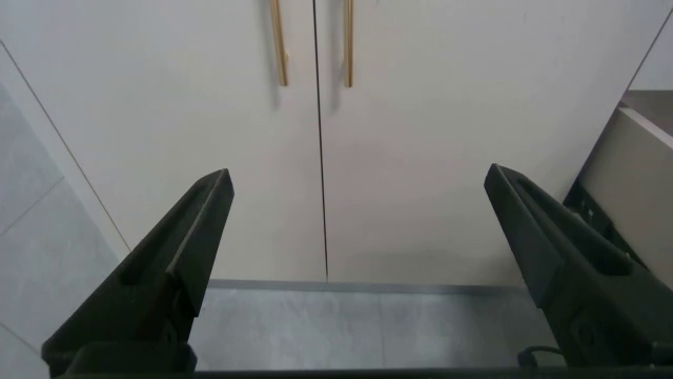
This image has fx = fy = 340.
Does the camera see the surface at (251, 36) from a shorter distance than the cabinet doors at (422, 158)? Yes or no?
Yes.

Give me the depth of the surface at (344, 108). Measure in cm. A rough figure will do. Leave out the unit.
44

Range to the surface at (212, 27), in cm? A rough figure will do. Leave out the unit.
37

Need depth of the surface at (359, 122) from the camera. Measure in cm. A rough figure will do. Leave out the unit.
45

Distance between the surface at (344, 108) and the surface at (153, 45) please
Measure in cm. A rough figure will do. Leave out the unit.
23

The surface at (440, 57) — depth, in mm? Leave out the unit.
397

